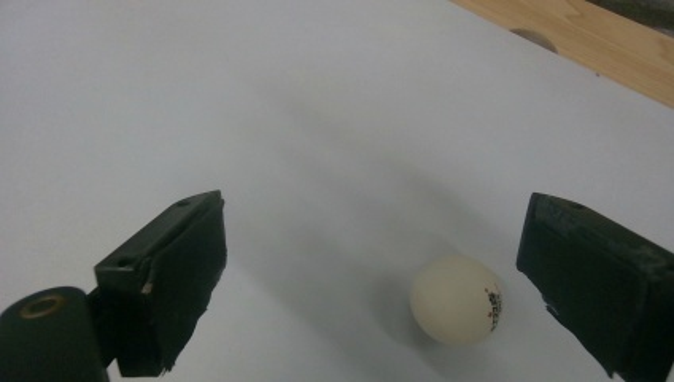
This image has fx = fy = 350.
Can I get the width of the cream ping-pong ball? Use m. Leave out the unit.
0.037

How far is the cream ping-pong ball from where the picture was taken? Use m. Leave out the unit.
0.142

